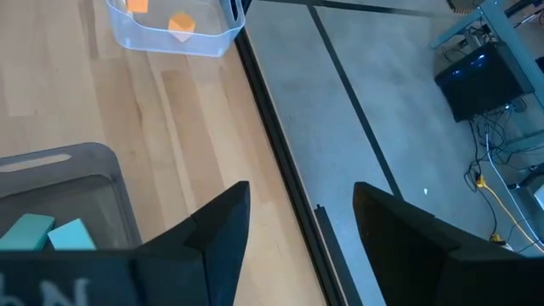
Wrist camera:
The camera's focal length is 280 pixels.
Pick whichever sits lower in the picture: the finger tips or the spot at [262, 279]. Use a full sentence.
The spot at [262, 279] is lower in the picture.
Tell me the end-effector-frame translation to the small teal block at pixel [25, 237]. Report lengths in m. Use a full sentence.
Move the gripper 0.263 m to the left, 0.125 m down and 0.134 m forward.
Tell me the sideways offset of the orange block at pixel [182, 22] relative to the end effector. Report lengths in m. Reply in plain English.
Roughly 0.161 m to the left for the orange block at pixel [182, 22].
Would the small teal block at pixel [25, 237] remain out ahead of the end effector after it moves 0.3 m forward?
No.
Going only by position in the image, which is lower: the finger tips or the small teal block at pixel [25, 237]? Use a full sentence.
The small teal block at pixel [25, 237] is lower in the image.
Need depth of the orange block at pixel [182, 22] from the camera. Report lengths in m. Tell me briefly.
That's 0.454 m.
